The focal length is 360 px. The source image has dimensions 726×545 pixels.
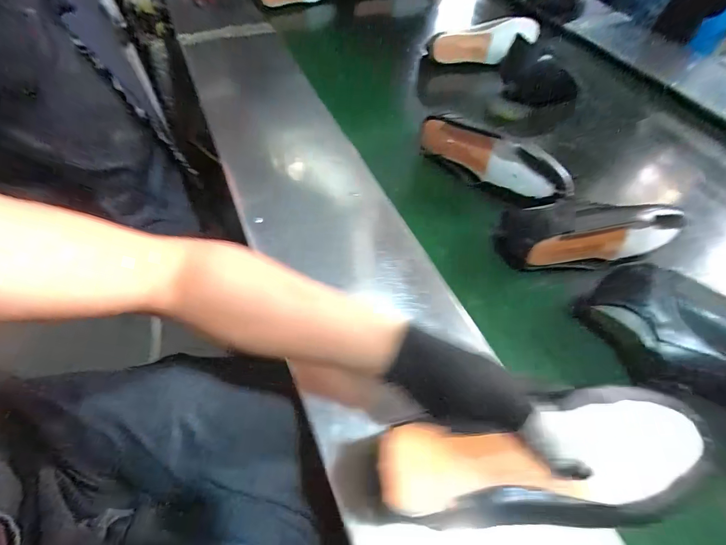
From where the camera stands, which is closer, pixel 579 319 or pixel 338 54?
pixel 579 319

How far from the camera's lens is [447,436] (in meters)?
0.250

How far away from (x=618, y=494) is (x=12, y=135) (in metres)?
0.924

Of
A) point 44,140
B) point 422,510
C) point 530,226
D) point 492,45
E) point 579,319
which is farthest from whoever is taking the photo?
point 492,45

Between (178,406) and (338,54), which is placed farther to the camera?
(338,54)

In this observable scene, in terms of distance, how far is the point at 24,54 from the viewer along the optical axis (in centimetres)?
52.5

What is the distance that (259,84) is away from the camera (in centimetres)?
100.4

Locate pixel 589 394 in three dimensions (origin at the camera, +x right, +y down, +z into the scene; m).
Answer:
(0.171, 0.092, 0.272)

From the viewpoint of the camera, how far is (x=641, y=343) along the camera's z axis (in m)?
0.435

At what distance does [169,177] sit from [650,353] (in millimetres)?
879

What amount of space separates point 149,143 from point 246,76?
1.365 feet

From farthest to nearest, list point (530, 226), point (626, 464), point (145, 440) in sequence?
point (530, 226) → point (145, 440) → point (626, 464)

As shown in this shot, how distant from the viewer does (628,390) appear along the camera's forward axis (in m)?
0.280

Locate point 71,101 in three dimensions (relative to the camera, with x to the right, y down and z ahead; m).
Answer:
(-0.472, -0.277, 0.581)

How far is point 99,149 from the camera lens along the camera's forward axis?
0.658m

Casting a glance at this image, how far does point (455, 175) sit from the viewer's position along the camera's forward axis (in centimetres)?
64.6

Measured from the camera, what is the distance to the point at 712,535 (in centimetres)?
35.4

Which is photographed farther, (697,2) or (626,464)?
(697,2)

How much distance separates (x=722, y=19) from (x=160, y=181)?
2.318 meters

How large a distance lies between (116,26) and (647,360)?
1386mm

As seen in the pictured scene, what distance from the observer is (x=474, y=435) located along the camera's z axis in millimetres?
251

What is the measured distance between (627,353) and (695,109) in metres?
0.636

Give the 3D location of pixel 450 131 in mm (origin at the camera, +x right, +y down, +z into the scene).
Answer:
(152, -246, 626)
